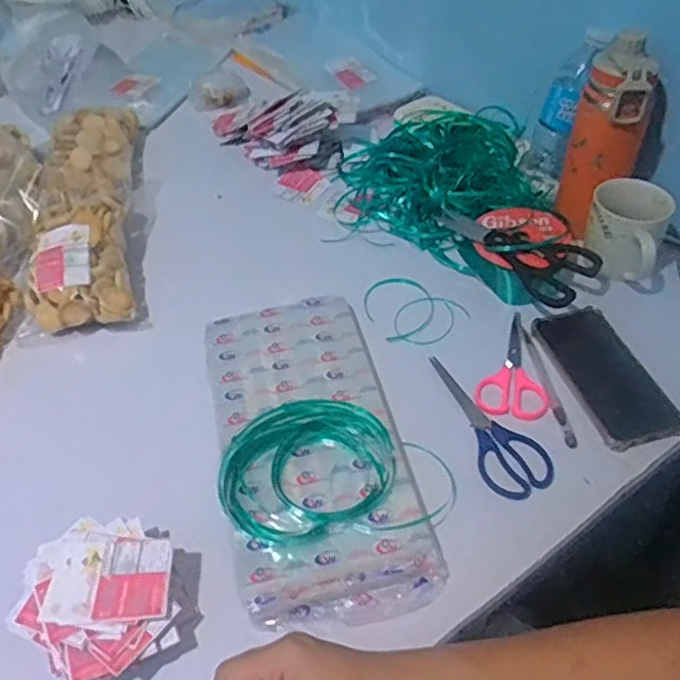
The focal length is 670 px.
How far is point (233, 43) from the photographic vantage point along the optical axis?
48.82 inches

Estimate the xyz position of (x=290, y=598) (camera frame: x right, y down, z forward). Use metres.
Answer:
(-0.038, 0.197, 0.514)

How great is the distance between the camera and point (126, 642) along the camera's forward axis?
475 millimetres

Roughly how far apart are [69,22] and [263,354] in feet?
2.64

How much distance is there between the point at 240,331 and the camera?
0.70 m

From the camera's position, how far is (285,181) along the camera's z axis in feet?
3.08

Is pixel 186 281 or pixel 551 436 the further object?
pixel 186 281

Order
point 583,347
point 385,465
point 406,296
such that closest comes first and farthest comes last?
1. point 385,465
2. point 583,347
3. point 406,296

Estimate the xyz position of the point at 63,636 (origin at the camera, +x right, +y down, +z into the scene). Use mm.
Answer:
(-193, 208, 477)

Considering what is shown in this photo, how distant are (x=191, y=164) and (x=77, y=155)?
15.5 centimetres

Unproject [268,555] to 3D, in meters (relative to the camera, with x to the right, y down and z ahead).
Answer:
(-0.057, 0.171, 0.534)

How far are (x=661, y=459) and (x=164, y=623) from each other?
441mm

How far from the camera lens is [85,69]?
3.834ft

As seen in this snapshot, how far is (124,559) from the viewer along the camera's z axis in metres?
0.51

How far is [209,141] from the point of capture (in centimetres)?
101.7

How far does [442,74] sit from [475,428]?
68.7 centimetres

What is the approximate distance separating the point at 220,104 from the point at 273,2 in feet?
1.20

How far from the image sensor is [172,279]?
80.0 cm

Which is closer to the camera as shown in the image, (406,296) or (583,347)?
(583,347)

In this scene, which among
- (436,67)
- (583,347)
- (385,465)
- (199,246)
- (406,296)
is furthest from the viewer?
(436,67)

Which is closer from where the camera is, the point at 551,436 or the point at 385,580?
the point at 385,580

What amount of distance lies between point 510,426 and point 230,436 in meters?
0.26

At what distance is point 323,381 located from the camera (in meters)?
0.65
